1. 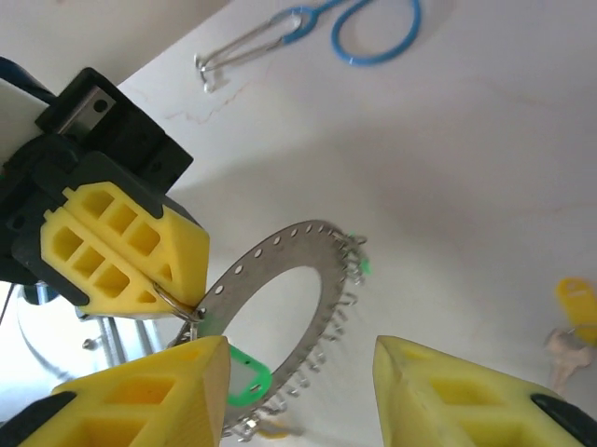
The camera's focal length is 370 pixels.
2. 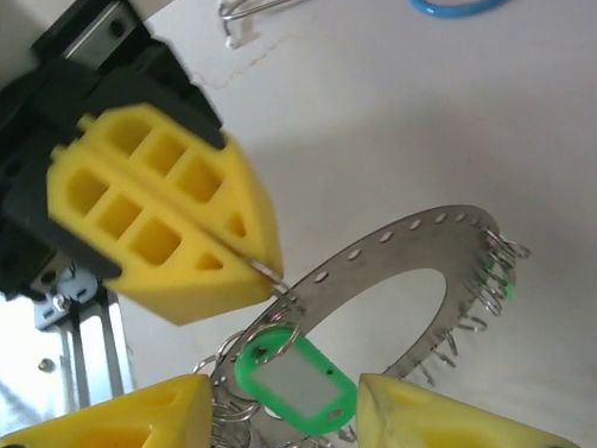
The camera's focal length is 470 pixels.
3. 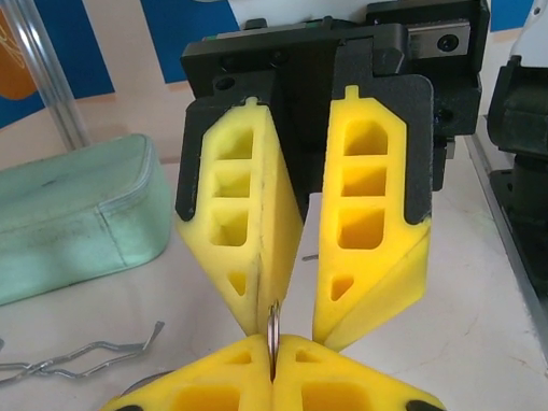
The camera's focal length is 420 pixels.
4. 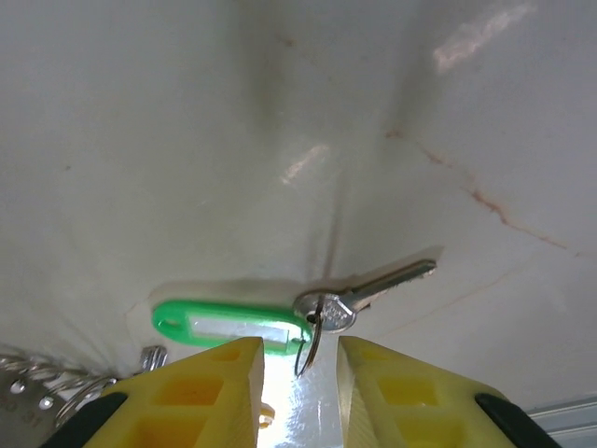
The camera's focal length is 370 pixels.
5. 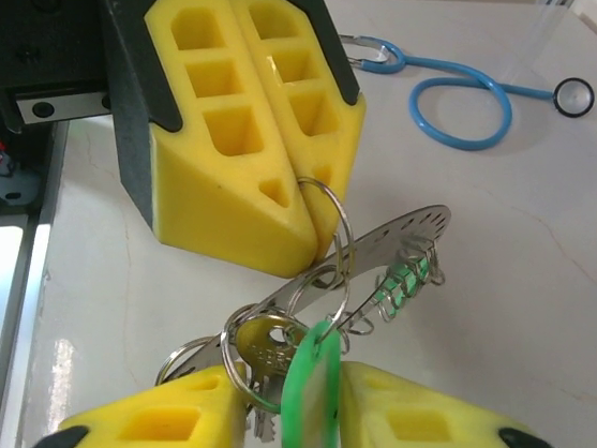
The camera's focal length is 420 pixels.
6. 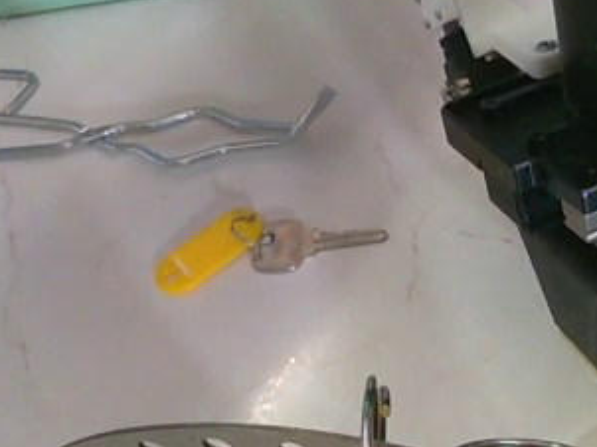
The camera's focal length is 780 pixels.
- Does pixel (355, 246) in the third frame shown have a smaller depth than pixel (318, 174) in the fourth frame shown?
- no
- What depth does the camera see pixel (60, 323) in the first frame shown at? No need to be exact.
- approximately 0.41 meters
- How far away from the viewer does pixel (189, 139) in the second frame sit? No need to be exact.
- approximately 0.12 meters
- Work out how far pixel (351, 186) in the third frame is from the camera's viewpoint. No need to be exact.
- approximately 0.11 meters
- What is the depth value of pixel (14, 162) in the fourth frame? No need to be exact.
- approximately 0.07 meters
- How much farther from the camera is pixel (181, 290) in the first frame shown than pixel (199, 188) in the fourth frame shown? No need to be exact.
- 0.06 meters
